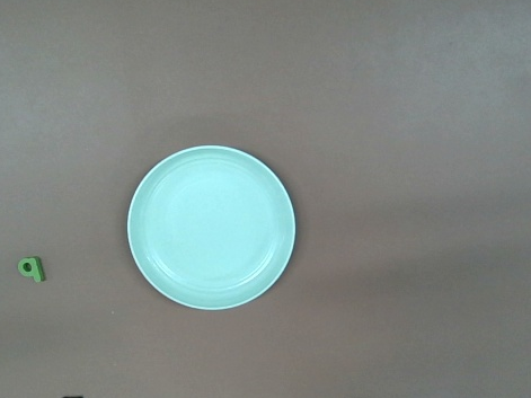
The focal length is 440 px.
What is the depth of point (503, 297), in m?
0.573
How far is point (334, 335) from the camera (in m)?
0.581
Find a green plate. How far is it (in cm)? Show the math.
Pixel: (210, 228)
Endpoints: (126, 227), (295, 227)
Apparent size = 295 - 126 = 169 px
Actual size: about 20.1 cm
Depth = focal length * actual size / apparent size = 440 * 20.1 / 169 = 52.3 cm
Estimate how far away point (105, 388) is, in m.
0.592
